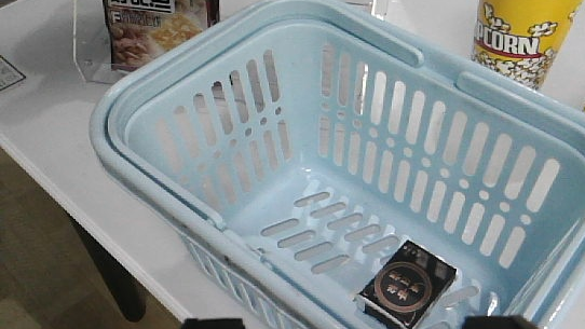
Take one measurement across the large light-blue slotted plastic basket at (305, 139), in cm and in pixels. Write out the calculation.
Physical size ≈ 25.7 cm
Edge pixels: (249, 309), (453, 56)
Size in pixels = √((453 - 249)² + (309 - 56)²) = 325 px
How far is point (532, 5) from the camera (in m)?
0.522
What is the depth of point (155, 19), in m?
0.597
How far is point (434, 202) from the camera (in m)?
0.478
